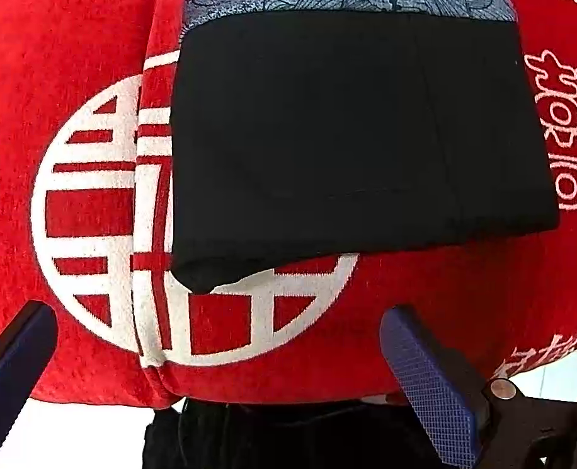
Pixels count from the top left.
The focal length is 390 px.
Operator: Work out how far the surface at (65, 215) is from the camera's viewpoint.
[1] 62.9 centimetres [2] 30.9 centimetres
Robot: 2
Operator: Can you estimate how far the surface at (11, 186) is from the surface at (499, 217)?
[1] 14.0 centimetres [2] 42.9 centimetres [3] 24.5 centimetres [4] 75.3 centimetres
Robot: 2
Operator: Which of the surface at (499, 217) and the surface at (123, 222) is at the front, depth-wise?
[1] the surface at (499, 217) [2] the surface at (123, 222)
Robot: 1
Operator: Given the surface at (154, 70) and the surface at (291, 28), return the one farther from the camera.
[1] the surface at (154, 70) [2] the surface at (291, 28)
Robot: 1
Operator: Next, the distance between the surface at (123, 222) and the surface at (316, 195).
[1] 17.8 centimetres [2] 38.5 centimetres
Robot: 1
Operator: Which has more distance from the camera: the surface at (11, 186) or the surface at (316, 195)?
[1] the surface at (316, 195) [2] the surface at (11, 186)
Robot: 2
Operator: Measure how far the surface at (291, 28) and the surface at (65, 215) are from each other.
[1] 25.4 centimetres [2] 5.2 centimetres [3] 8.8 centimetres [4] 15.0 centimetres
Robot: 1
